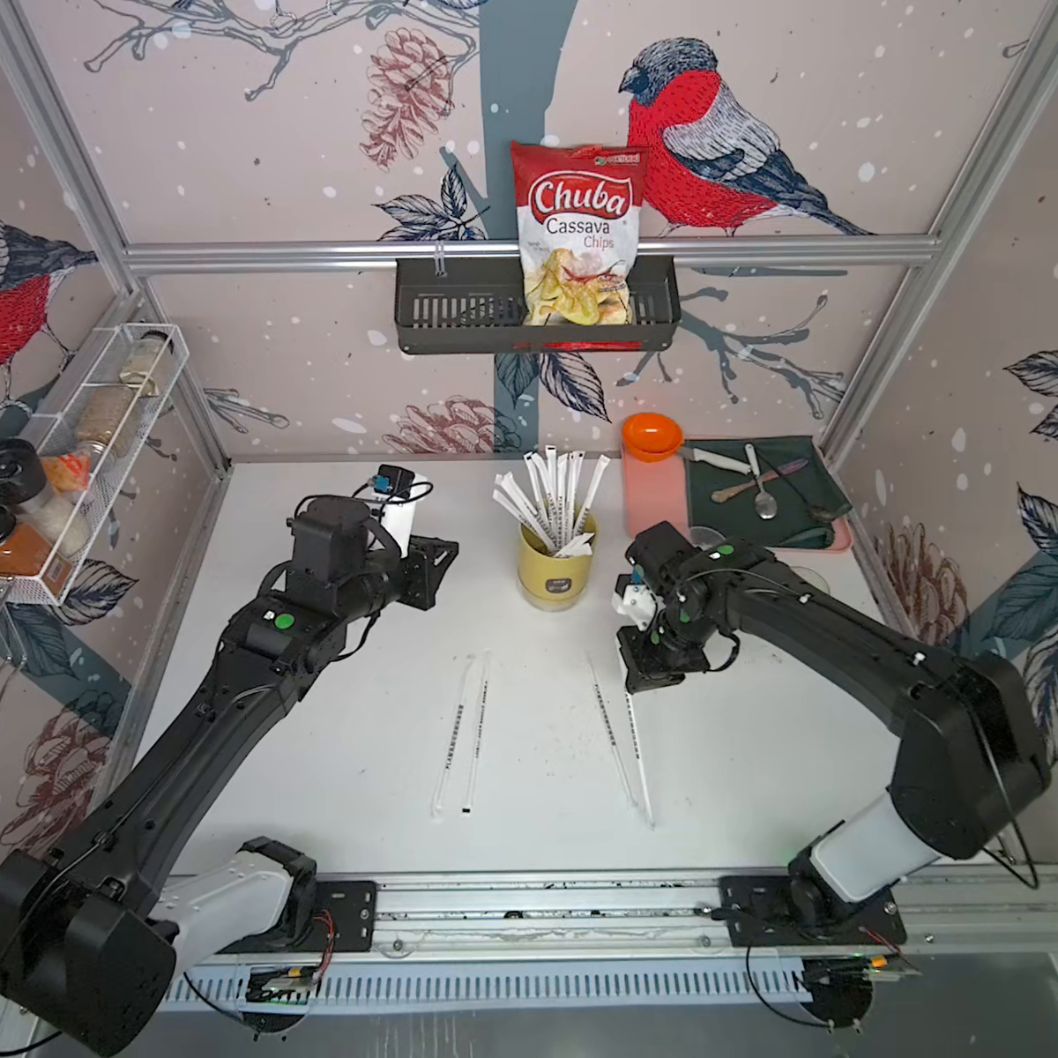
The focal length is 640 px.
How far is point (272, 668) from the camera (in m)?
0.507
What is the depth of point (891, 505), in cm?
111.3
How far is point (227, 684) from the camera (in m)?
0.496
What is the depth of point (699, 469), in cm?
120.9
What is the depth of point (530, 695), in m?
0.927
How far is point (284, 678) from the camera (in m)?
0.505
